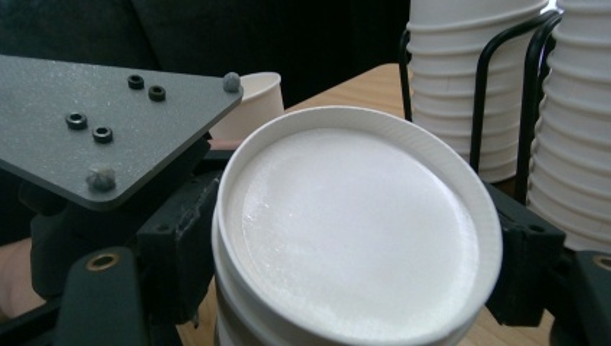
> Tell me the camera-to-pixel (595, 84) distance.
14.0 cm
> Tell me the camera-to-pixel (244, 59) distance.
118.0 cm
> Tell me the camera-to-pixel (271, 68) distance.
124.2 cm
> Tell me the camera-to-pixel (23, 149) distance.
7.0 cm
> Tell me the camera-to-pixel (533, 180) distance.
19.2 cm
